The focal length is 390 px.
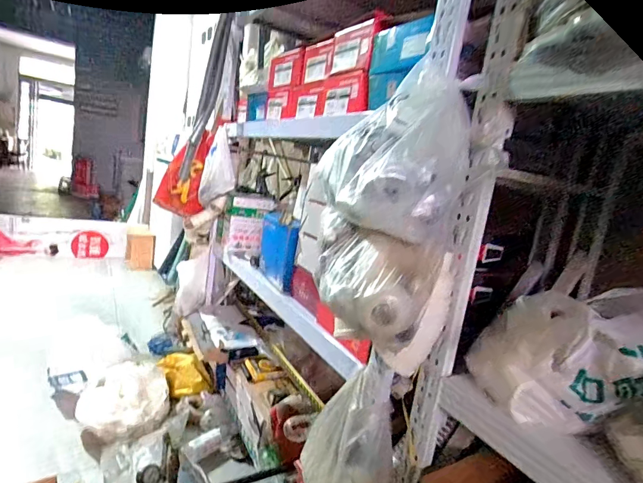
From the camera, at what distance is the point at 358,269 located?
0.548 m

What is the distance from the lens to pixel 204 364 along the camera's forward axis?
1517mm

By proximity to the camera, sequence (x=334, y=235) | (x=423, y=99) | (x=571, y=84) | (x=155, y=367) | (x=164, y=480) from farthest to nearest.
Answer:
1. (x=155, y=367)
2. (x=164, y=480)
3. (x=334, y=235)
4. (x=423, y=99)
5. (x=571, y=84)

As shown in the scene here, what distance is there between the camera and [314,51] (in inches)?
39.86

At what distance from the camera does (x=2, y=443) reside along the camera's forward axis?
4.052ft

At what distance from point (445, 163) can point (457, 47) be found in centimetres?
20.2

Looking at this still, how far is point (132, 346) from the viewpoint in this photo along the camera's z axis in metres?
1.682

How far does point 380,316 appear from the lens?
519mm

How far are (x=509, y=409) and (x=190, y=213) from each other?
1408 mm

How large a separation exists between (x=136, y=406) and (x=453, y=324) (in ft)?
3.742

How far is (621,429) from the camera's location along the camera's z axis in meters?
0.478

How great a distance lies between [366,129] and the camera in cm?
56.4

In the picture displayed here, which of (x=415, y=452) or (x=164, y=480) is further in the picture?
(x=164, y=480)

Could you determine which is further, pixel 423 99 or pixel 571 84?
pixel 423 99

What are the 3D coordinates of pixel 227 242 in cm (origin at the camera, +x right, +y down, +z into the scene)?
(-37.6, 0.6, 154.6)

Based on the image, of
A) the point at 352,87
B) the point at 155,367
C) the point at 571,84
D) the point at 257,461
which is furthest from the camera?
the point at 155,367

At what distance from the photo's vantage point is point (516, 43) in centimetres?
51.4

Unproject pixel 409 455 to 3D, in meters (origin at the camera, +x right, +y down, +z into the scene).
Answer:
(0.161, 0.389, 0.705)

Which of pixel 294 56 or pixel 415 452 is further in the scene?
pixel 294 56

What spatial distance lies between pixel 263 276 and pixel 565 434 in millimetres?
890

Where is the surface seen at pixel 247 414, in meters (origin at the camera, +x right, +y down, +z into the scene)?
(-0.232, 0.546, 1.225)

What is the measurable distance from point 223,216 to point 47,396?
928 mm

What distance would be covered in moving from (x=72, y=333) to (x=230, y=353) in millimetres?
684
